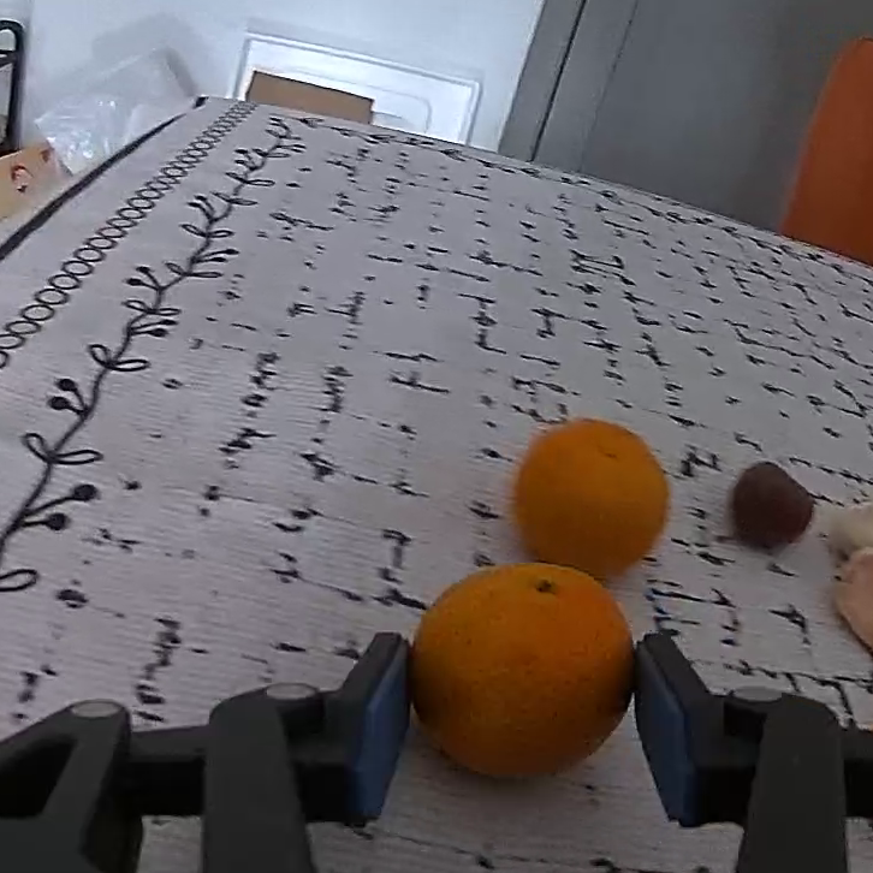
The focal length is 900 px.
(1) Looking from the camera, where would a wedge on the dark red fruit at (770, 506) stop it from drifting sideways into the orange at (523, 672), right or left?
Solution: left
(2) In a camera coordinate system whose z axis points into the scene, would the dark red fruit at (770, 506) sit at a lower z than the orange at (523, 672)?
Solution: no
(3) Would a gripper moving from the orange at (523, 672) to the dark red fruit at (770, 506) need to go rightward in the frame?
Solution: yes
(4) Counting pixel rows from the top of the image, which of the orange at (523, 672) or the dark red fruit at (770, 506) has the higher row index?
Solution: the orange
